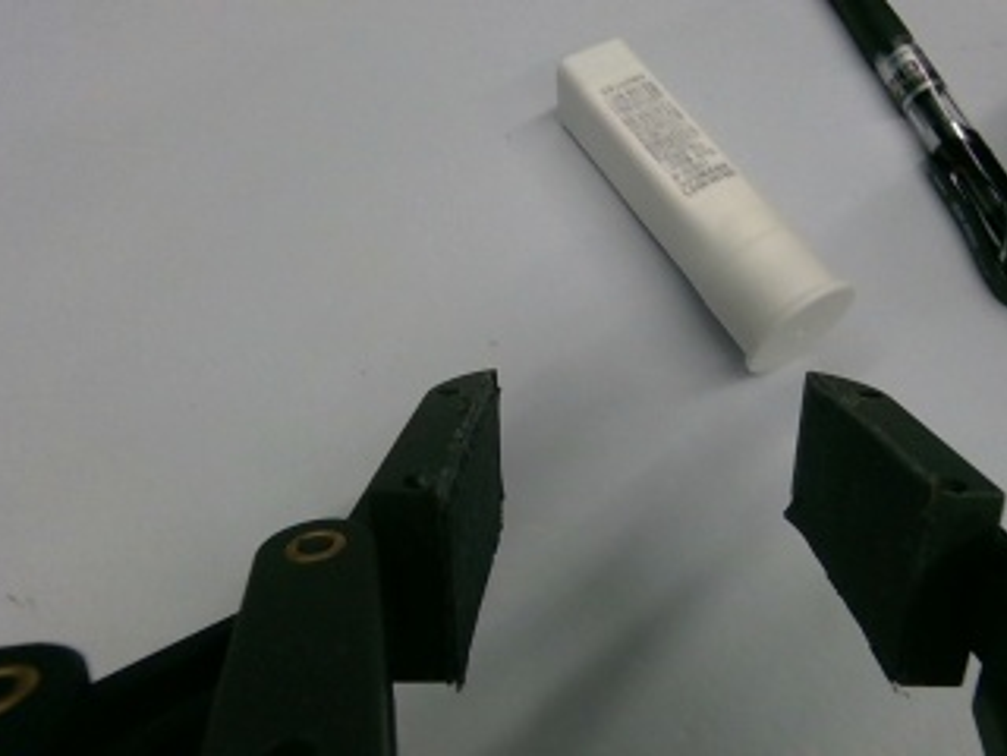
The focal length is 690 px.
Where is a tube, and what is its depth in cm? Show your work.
Pixel: (700, 196)
Edges: (652, 234), (728, 163)
Apparent size = sqrt((728 - 652)^2 + (234 - 163)^2) = 104 px
Actual size: about 2.3 cm
Depth = focal length * actual size / apparent size = 690 * 2.3 / 104 = 15.3 cm
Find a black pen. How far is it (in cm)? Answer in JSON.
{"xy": [964, 155], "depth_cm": 17.2}
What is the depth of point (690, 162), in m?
0.15
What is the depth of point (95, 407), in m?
0.15
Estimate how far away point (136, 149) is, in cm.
18.2
